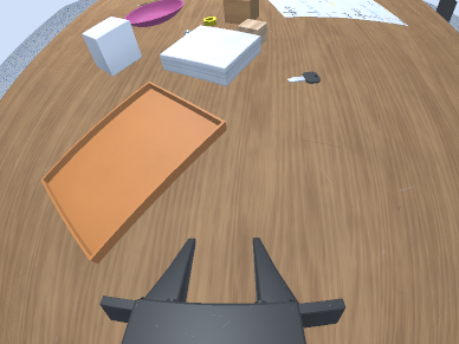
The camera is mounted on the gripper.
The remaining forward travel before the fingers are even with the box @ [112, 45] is 20.2 cm.
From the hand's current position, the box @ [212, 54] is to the left.
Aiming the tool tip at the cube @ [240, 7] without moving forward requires 1.2 cm to the right and 18.9 cm up.
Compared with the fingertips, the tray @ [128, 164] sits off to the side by 9.2 cm to the left.
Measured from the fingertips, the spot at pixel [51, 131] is 27.5 cm away.
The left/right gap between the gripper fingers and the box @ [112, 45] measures 15.6 cm to the left.
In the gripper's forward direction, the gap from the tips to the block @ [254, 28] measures 22.2 cm.
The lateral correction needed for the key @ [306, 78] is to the right.
